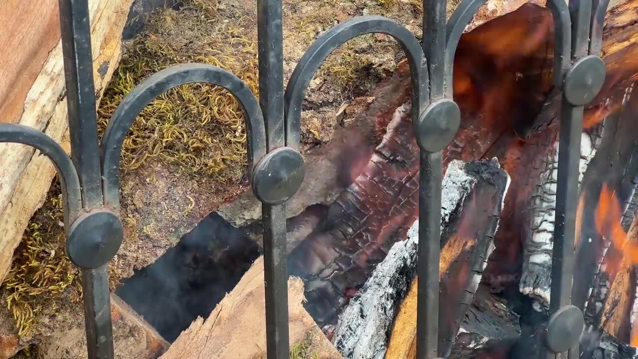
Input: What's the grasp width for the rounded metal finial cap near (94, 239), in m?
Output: Something like 0.04 meters.
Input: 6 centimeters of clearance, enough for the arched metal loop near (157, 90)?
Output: No.
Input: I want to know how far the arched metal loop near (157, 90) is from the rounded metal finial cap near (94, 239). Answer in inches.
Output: About 4 inches, straight-line.
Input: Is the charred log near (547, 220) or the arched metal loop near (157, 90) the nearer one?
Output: The arched metal loop is in front.
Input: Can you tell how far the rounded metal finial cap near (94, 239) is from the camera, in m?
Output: The rounded metal finial cap near (94, 239) sits about 0.59 meters away.
